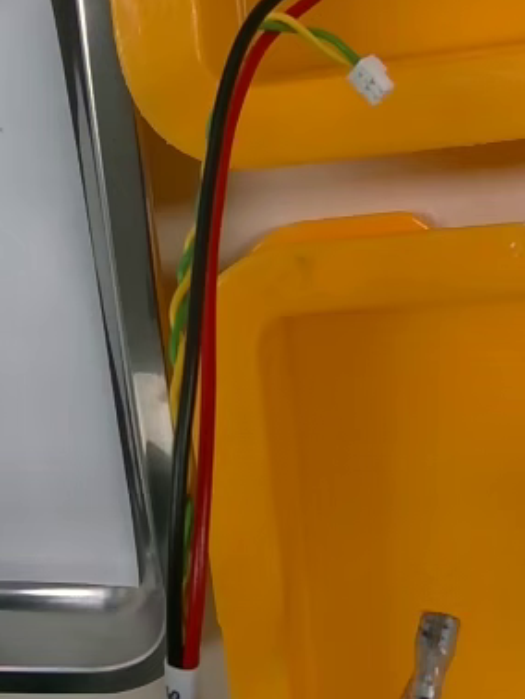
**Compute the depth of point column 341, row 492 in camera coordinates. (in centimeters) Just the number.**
24

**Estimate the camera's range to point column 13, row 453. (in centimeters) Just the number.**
24

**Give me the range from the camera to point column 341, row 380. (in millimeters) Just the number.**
230

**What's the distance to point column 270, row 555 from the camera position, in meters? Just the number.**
0.17

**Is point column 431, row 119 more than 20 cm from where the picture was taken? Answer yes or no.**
No.

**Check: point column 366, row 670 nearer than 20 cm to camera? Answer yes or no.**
No.

